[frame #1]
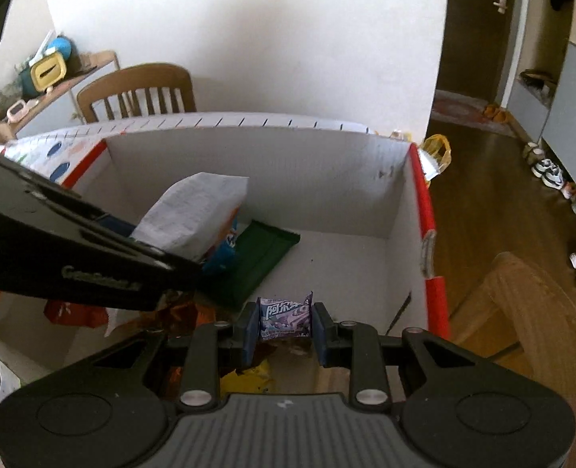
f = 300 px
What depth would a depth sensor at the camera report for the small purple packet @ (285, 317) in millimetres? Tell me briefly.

Somewhere near 139 mm.

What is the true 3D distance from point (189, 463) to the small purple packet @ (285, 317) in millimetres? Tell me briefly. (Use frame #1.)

Approximately 104 mm.

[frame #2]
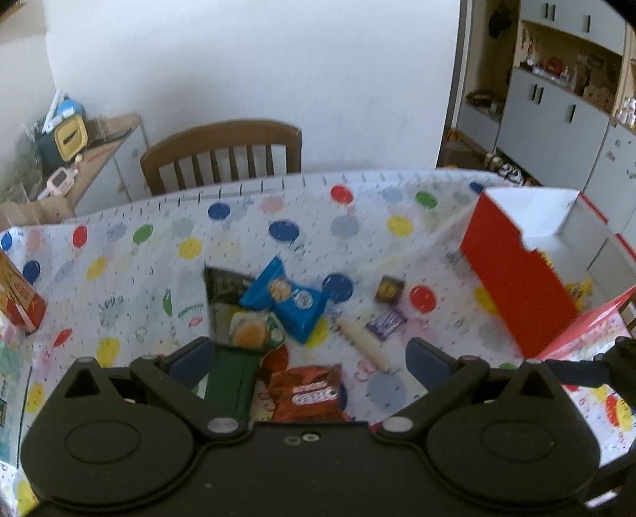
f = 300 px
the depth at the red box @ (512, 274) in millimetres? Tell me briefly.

I'd estimate 297 mm.

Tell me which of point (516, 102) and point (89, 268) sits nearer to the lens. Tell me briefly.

Point (89, 268), by the look of it.

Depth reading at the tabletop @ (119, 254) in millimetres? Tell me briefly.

407 mm from the camera.

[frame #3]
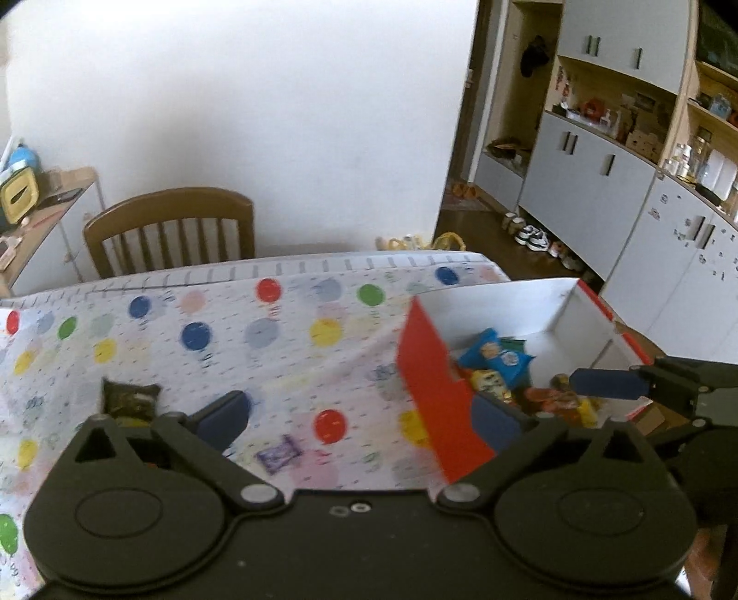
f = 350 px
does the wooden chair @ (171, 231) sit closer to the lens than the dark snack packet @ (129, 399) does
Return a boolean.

false

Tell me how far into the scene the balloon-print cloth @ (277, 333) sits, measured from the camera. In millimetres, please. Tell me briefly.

Around 441 mm.

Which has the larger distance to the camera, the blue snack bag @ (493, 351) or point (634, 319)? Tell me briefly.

My answer is point (634, 319).

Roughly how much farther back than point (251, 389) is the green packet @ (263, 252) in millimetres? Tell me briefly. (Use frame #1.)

102 mm more distance.

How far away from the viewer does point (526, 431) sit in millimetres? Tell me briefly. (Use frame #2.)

Point (526, 431) sits about 47 mm away.

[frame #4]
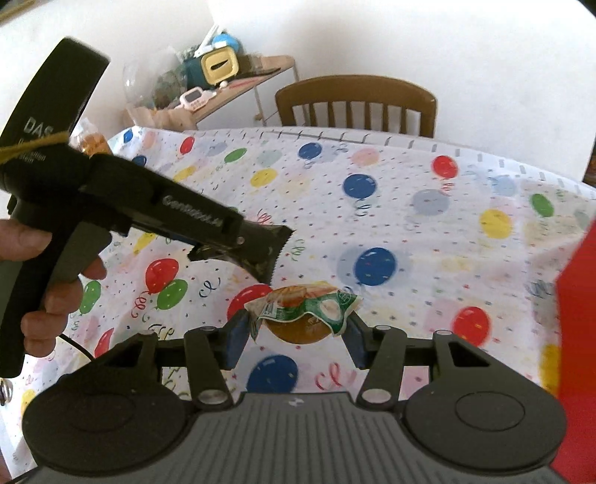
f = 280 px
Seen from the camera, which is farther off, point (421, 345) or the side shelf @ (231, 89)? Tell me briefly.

Farther: the side shelf @ (231, 89)

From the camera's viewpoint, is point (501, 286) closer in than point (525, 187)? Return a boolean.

true

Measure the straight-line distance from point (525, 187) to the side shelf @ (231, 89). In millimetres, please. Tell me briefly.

Close to 841 mm.

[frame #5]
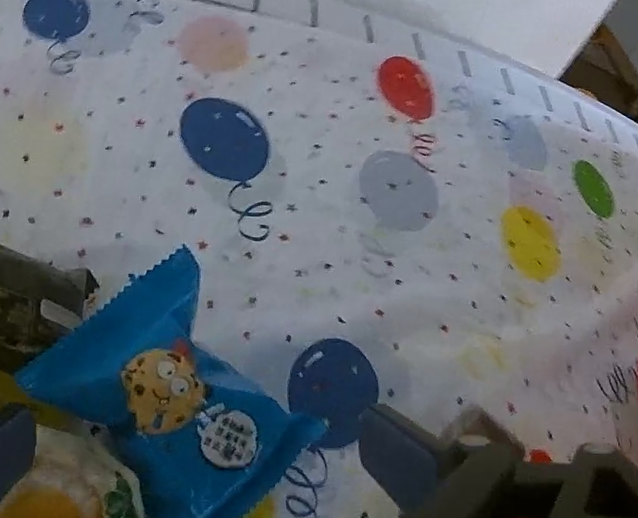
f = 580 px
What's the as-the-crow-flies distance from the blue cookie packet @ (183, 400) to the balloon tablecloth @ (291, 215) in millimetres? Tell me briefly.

They're about 119 mm apart.

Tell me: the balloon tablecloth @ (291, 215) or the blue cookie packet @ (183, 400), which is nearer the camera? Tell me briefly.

The blue cookie packet is closer.

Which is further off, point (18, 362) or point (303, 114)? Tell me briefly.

Probably point (303, 114).

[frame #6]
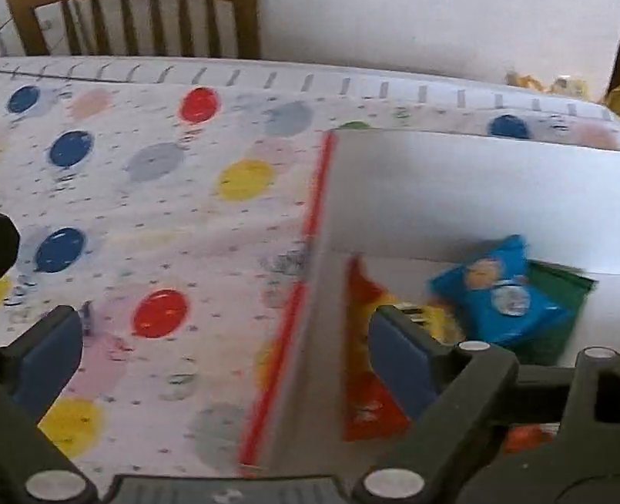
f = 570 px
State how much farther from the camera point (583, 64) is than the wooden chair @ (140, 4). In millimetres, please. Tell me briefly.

287 mm behind.

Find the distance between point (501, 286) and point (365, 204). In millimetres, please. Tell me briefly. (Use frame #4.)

Just about 178 mm.

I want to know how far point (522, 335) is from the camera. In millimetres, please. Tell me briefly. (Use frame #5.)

Close to 274 mm.

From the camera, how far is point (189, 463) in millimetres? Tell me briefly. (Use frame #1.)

Maybe 36 mm.

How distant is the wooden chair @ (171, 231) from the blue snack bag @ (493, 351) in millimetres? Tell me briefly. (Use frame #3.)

Approximately 784 mm.

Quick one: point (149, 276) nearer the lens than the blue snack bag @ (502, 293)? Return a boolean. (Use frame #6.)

false

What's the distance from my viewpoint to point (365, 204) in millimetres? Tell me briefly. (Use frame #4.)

316 mm.

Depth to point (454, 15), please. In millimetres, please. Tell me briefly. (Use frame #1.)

Its depth is about 1644 mm.

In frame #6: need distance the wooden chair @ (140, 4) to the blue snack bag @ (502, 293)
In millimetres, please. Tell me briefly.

799 mm or so.

